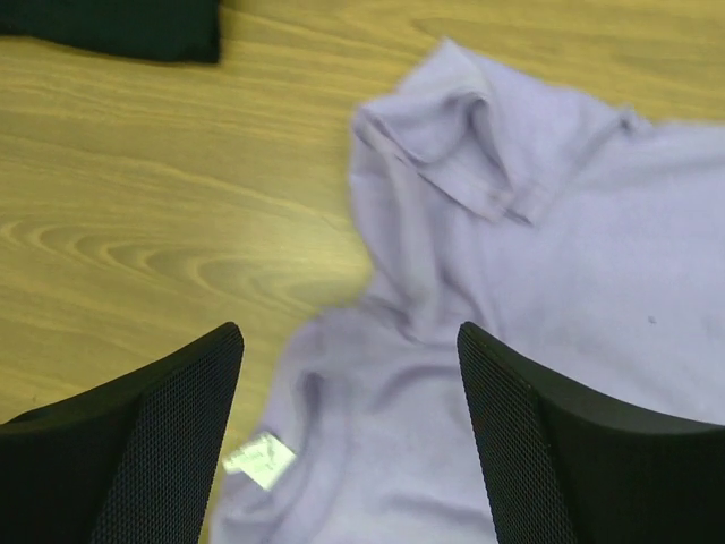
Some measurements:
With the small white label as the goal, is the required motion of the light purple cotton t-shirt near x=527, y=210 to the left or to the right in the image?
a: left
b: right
a
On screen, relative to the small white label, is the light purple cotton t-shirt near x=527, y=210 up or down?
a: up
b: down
a
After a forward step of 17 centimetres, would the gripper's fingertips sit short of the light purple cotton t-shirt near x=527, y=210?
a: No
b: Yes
a
